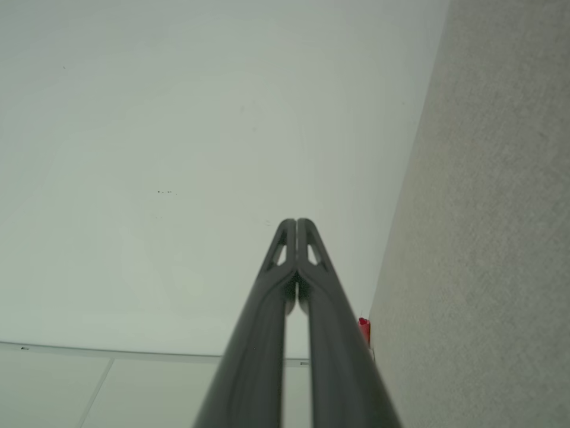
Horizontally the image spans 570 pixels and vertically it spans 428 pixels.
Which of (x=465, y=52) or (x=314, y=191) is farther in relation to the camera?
(x=314, y=191)

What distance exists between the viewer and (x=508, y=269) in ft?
0.610

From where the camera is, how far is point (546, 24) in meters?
0.153

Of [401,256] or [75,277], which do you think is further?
[75,277]

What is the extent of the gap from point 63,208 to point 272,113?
23.65 inches

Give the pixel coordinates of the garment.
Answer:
(364,328)

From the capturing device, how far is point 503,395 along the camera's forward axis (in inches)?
7.50

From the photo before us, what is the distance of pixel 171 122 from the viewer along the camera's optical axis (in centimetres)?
62.6

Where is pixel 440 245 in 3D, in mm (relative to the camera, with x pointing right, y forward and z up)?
(154, 281, -31)

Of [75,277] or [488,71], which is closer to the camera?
[488,71]

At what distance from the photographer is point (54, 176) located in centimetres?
69.6

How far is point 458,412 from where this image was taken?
24.6 cm

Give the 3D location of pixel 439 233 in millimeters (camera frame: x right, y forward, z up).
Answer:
(154, 284, -19)

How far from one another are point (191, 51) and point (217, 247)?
0.469 metres

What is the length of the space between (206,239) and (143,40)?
0.469 m

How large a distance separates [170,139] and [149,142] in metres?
0.052

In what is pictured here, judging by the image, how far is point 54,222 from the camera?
0.777 m

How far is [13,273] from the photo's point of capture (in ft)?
2.908
